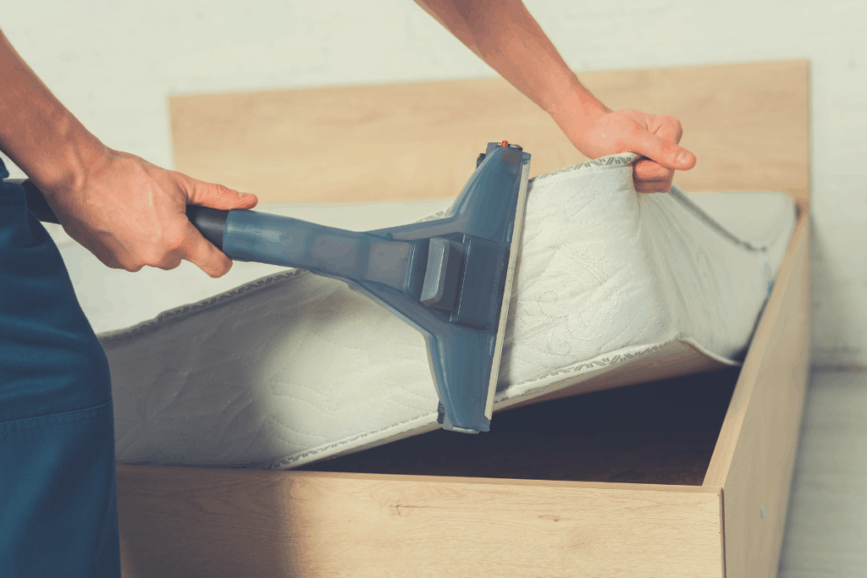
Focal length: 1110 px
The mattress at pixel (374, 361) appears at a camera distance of 119.7 cm.
